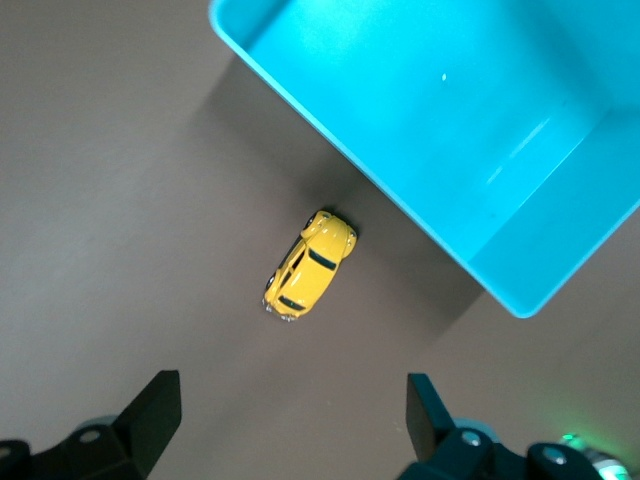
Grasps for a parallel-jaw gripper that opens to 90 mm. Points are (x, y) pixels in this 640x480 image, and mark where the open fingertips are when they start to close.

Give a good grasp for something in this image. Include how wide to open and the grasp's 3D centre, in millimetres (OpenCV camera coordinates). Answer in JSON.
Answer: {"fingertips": [[279, 251], [332, 283]], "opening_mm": 61, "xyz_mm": [-15, 25, 366]}

